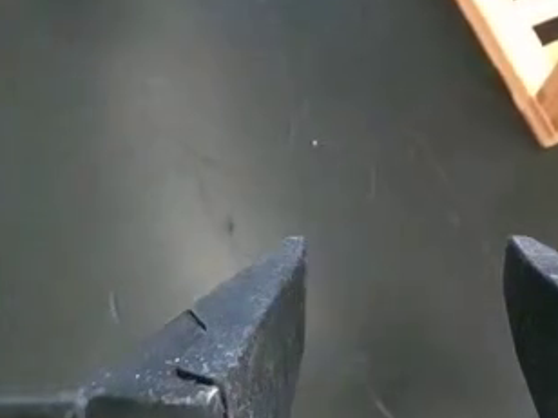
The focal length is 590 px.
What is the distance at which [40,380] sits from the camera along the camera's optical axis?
25.6 centimetres

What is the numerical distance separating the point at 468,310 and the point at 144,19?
20.2 cm

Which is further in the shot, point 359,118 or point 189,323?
point 359,118

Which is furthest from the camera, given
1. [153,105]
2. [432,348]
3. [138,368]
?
[153,105]

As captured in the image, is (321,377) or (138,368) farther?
(321,377)

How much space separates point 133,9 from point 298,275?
0.237m

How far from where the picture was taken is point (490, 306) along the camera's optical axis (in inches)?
9.29

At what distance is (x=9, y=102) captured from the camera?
0.290 meters

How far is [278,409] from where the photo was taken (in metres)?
0.087

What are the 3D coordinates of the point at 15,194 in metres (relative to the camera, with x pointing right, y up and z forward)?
(-0.114, 0.007, 0.278)

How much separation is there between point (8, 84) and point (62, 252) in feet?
0.288

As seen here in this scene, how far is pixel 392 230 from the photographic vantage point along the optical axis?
25.0 centimetres

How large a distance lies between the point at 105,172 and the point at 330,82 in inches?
4.24

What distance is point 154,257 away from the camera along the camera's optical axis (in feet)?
0.858

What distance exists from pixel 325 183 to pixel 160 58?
10.0cm

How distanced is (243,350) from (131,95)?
23.3 cm

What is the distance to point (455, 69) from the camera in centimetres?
26.3

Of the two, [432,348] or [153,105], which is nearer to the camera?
[432,348]

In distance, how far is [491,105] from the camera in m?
0.257

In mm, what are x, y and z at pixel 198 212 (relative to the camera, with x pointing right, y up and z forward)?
(-33, -1, 264)

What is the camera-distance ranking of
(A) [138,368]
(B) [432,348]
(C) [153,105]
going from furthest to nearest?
1. (C) [153,105]
2. (B) [432,348]
3. (A) [138,368]

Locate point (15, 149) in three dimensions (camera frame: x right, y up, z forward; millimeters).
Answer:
(-117, 27, 284)

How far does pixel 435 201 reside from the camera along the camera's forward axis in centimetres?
25.0
